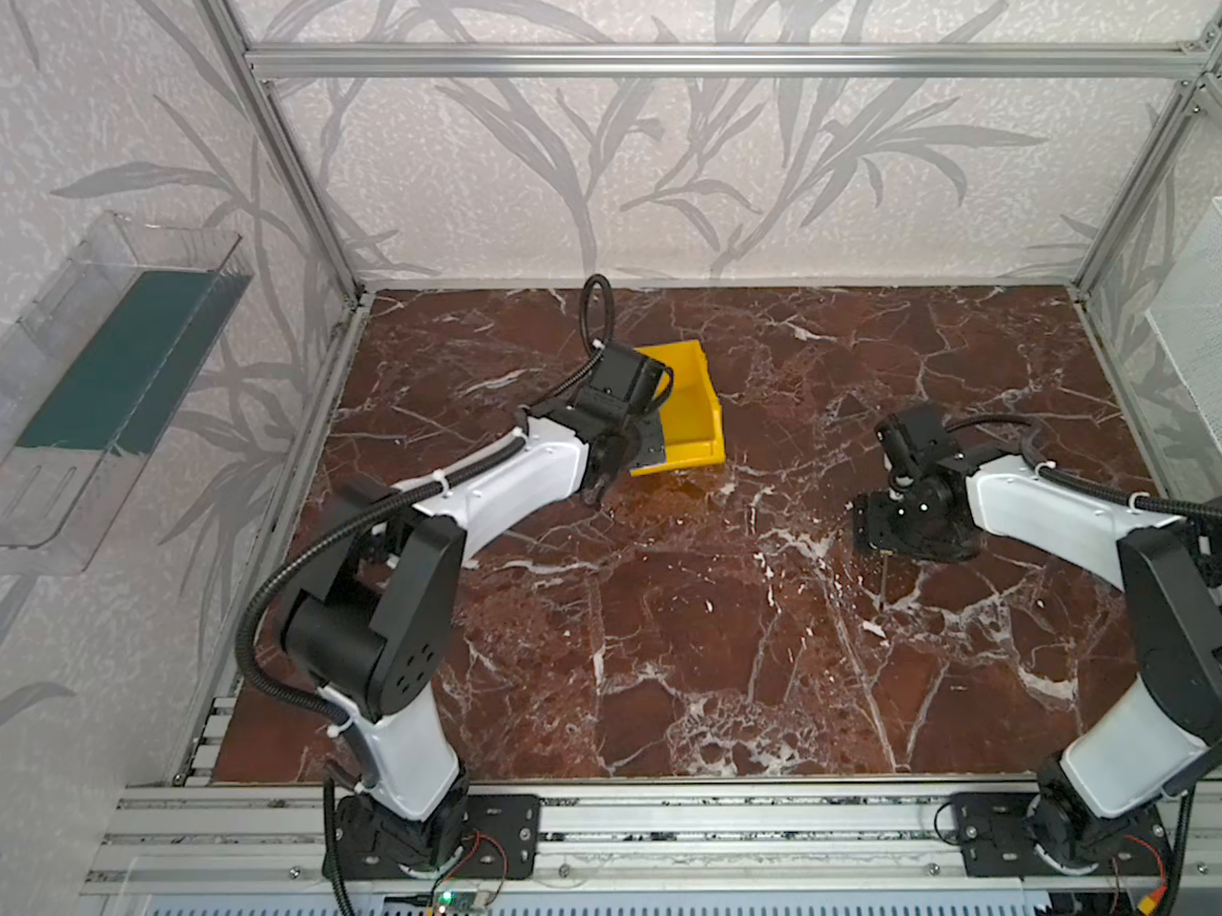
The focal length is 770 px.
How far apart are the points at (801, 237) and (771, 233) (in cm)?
5.1
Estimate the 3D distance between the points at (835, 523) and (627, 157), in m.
0.579
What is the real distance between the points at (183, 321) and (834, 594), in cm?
73.4
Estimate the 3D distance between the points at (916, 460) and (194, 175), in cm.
86.9
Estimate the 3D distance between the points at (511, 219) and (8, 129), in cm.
60.9
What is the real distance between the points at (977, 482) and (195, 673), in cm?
88.7
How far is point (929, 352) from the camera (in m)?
1.157
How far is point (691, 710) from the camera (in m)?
0.833
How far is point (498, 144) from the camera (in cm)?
107.9
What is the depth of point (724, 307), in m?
1.211
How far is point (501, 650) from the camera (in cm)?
87.5
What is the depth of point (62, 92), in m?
0.709
